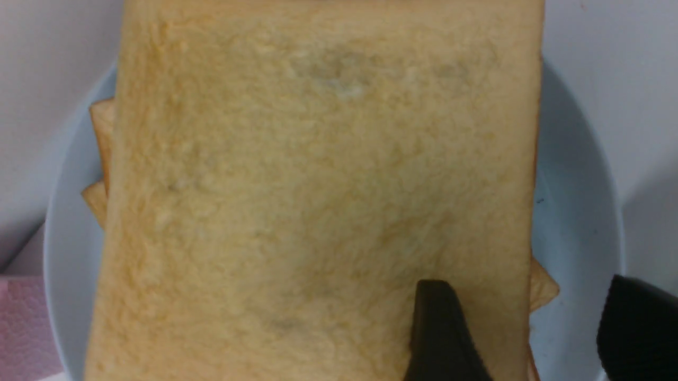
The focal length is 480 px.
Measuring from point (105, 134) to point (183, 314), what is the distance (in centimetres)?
5.7

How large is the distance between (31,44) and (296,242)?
0.403 feet

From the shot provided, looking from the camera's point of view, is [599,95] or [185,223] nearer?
[185,223]

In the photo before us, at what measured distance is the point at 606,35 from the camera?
17.9cm

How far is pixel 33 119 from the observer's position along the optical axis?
17.6 cm

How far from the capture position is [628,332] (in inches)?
4.28

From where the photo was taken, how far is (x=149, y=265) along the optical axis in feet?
0.375

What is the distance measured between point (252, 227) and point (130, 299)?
0.034 meters

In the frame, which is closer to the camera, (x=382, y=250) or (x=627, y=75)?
(x=382, y=250)

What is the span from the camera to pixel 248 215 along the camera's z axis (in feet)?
0.374

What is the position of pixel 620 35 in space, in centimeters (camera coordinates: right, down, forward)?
(10.3, -6.0, 17.8)

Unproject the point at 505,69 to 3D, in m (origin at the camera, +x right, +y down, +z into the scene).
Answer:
(0.039, -0.031, 0.115)

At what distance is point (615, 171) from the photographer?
0.560 feet

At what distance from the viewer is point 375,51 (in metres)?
0.115

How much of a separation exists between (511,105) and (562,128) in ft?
0.219

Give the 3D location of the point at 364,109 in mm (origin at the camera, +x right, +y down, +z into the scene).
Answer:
(5, -21, 115)

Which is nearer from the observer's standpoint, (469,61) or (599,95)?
(469,61)

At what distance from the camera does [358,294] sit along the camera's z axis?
111mm

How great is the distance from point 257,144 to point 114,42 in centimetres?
10.0

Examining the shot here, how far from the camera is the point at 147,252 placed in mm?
115

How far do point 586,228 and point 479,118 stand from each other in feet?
0.250
